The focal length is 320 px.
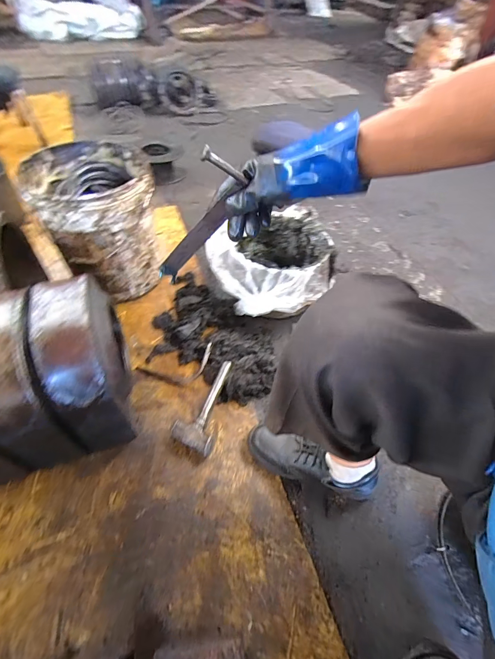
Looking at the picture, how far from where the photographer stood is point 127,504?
2.069 feet

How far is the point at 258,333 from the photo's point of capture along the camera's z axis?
2.974 feet

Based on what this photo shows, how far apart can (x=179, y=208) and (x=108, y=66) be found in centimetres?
127.5

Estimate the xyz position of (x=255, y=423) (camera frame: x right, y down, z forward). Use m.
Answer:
(0.020, 0.222, 0.743)

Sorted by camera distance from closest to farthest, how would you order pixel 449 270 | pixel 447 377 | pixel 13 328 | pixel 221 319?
pixel 447 377 < pixel 13 328 < pixel 221 319 < pixel 449 270

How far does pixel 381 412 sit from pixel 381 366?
0.048 meters

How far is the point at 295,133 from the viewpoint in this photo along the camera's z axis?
1439 millimetres

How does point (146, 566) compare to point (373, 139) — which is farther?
point (146, 566)

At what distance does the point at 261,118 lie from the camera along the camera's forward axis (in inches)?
83.39

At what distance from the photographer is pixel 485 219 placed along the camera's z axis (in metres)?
1.282

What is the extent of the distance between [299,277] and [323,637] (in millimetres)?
711

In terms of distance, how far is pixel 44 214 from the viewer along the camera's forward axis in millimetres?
712

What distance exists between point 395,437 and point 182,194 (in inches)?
54.08

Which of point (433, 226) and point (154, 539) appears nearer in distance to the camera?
point (154, 539)

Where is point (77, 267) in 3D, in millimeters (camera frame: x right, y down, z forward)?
(-456, -167, 846)

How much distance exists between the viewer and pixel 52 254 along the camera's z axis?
1.045 metres

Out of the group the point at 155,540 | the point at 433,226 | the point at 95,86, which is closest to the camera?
the point at 155,540

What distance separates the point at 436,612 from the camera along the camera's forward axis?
0.552 metres

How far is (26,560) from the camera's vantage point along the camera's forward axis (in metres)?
0.569

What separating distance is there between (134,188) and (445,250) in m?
1.151

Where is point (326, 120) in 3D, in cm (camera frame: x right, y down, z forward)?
(54.9, -146.2, 220.0)

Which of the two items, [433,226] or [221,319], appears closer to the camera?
[221,319]

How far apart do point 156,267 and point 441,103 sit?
2.654ft
